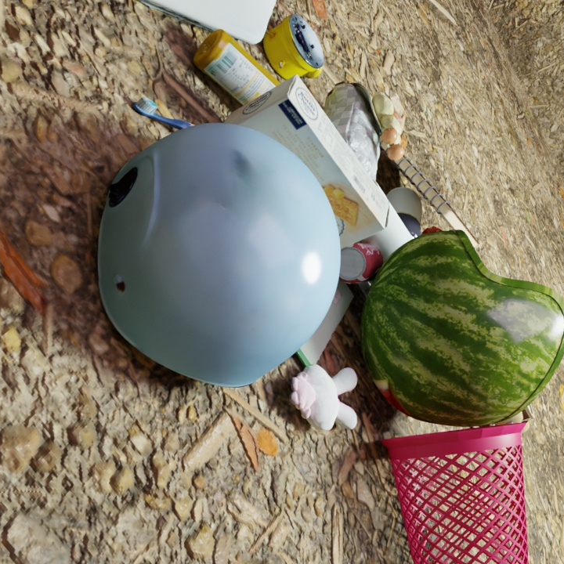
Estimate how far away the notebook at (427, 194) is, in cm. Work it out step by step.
Endpoints: (390, 147), (476, 247)
Physical size: about 21.7 cm
Size in pixels = sqrt((476 - 390)^2 + (247 - 147)^2) = 132 px
Focal length: about 720 px
Depth = focal length * physical size / size in pixels = 720 * 21.7 / 132 = 118.4 cm
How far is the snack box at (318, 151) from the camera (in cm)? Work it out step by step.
Endpoints: (260, 95), (364, 238)
Physical size: about 21.3 cm
Size in pixels = sqrt((364 - 260)^2 + (238 - 95)^2) = 177 px
Depth = focal length * physical size / size in pixels = 720 * 21.3 / 177 = 86.6 cm
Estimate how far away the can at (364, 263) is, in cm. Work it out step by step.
Endpoints: (340, 261), (383, 261)
Physical size: about 5.7 cm
Size in pixels = 383 - 340 = 43 px
Depth = focal length * physical size / size in pixels = 720 * 5.7 / 43 = 95.4 cm
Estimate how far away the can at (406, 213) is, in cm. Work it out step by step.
Endpoints: (392, 189), (421, 233)
Physical size: about 8.5 cm
Size in pixels = sqrt((421 - 392)^2 + (233 - 189)^2) = 53 px
Depth = focal length * physical size / size in pixels = 720 * 8.5 / 53 = 115.5 cm
